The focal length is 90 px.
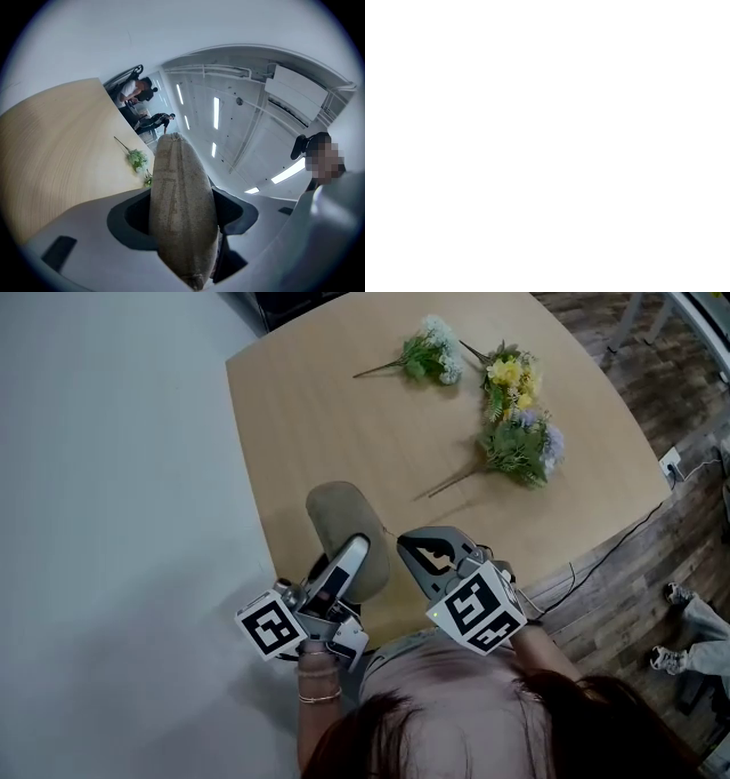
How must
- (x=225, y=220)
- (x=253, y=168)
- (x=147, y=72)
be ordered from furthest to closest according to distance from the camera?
(x=147, y=72)
(x=253, y=168)
(x=225, y=220)

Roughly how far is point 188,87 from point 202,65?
8.662ft

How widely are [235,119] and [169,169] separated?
3507 millimetres

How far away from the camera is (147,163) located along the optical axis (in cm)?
54.0

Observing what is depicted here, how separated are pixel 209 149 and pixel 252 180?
10.151 feet

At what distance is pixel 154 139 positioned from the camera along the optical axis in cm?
262.6

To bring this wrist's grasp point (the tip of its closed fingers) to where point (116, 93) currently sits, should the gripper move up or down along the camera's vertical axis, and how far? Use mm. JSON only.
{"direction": "up", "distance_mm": 835}

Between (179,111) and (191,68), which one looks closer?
(191,68)

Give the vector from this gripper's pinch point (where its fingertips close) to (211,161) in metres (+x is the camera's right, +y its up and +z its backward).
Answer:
(1.742, -1.053, -5.275)

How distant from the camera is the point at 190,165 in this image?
0.088m

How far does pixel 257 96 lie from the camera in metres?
1.601

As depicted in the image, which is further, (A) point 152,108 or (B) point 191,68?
(A) point 152,108

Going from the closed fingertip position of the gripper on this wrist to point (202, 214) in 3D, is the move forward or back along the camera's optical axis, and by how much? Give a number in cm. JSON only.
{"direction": "back", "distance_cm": 5.2}

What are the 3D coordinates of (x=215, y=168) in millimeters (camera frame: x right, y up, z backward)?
(1992, -1547, -5148)

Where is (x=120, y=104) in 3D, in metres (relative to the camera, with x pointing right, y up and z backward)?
(-1.013, 0.629, -1.120)

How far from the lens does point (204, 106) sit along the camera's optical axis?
4.139m

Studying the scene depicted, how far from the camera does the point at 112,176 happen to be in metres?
0.271

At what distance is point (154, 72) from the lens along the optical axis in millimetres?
3652

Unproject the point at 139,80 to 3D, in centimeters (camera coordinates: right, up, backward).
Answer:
(-78.9, 110.4, -119.7)

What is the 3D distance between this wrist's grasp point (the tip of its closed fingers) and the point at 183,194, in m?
0.045

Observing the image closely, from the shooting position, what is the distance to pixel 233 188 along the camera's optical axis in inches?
172.62

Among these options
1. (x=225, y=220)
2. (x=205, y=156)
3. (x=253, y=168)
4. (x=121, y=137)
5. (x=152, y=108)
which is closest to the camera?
(x=225, y=220)

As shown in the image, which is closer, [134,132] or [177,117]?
[134,132]

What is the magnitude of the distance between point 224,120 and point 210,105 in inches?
39.25

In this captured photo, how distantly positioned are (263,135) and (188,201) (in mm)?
3021

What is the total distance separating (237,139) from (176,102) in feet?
13.553

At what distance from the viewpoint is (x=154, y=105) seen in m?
4.703
